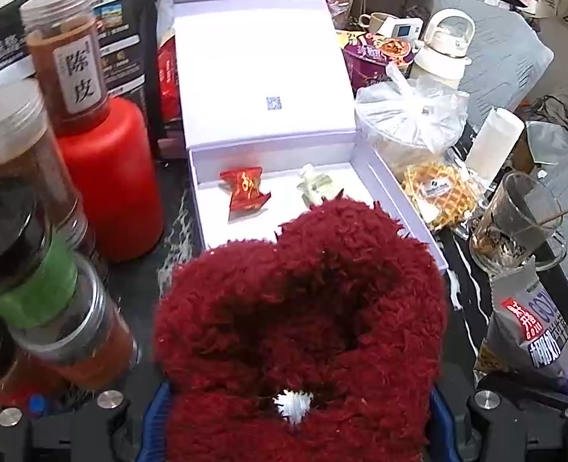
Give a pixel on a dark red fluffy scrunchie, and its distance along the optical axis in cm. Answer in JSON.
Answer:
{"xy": [302, 364], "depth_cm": 8.4}

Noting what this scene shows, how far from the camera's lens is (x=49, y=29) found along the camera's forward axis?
19.4 cm

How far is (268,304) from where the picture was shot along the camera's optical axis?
0.274ft

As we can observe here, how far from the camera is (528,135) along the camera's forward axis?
1.55 meters

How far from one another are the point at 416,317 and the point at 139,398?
0.07 meters

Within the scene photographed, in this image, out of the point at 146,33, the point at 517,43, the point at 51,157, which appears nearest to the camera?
the point at 51,157

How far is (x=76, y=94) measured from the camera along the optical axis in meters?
0.24

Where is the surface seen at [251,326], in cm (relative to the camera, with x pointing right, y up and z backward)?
(-0.8, -2.3, -8.6)

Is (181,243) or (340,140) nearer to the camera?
(181,243)

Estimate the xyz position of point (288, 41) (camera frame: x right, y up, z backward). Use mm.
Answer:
(4, 254, -445)

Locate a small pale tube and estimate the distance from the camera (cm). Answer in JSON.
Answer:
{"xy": [315, 183], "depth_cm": 43.2}

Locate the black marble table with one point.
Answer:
[172,256]

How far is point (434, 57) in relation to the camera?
1.830ft

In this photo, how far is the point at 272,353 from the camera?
0.09m

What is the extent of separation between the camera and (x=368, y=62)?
52.0 cm

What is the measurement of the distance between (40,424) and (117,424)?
21 mm

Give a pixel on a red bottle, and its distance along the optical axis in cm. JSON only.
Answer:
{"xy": [112, 180], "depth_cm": 28.9}

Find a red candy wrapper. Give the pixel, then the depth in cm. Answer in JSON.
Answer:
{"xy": [245, 186], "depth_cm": 41.0}

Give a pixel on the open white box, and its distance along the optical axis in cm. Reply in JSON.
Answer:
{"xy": [274, 116], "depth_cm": 43.1}

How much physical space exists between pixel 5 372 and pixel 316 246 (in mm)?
261

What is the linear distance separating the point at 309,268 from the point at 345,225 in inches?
0.56

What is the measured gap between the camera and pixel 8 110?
0.17 m

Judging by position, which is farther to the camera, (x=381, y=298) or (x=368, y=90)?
(x=368, y=90)
